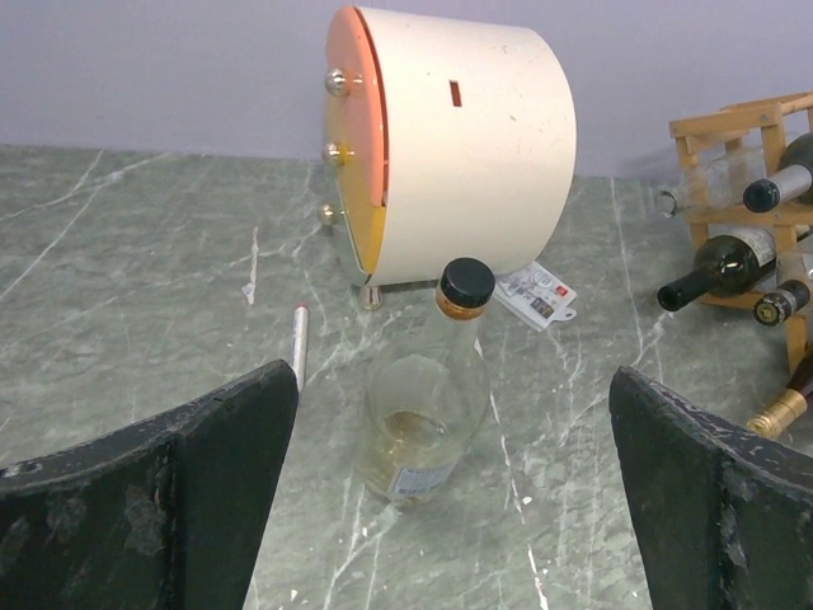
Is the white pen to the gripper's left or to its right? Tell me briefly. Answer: Hmm, left.
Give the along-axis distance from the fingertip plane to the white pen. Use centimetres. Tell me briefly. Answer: Estimated 22.9 centimeters.
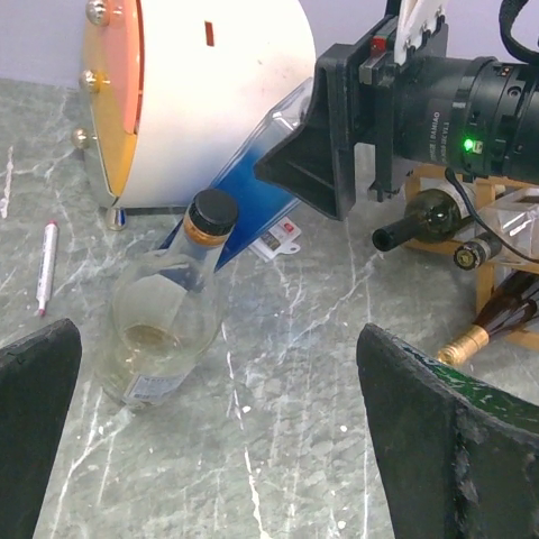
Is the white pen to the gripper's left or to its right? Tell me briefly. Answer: Hmm, left.
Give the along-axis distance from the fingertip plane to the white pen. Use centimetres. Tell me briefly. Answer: Estimated 23.7 centimeters.
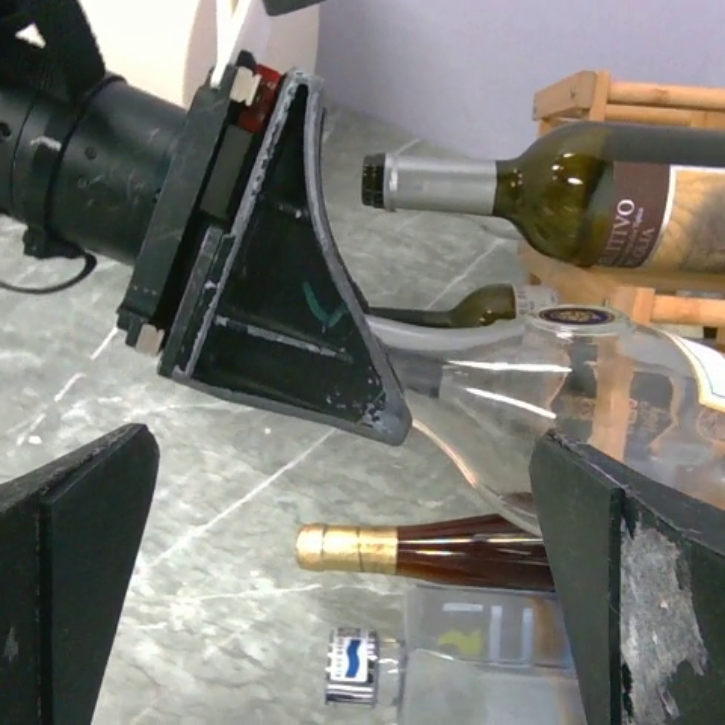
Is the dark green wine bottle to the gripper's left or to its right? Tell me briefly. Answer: Hmm, right.
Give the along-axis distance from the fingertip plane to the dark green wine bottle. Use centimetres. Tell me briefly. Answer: Estimated 17.6 centimeters.
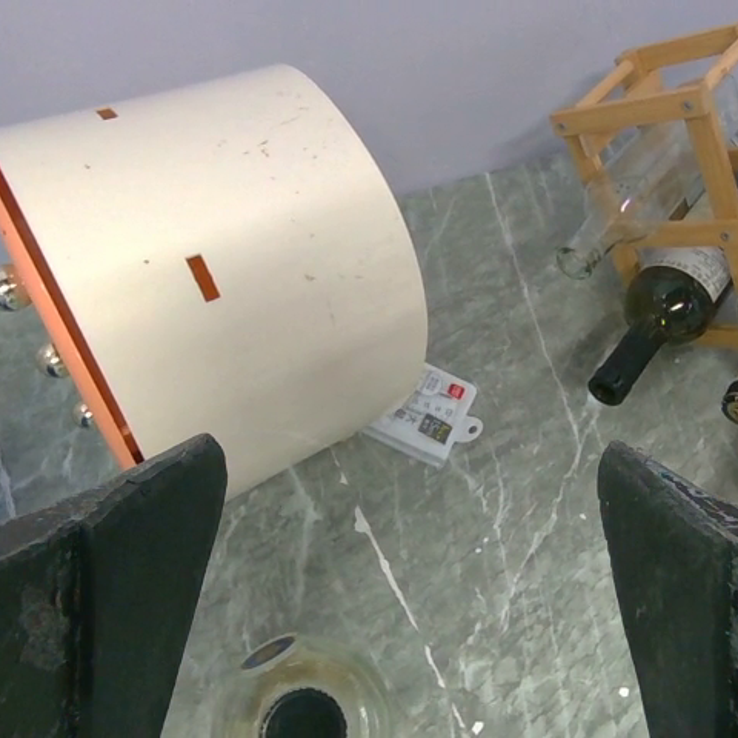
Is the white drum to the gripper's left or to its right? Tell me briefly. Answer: Hmm, left.
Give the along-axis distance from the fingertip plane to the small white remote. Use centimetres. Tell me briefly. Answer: Estimated 23.8 centimeters.
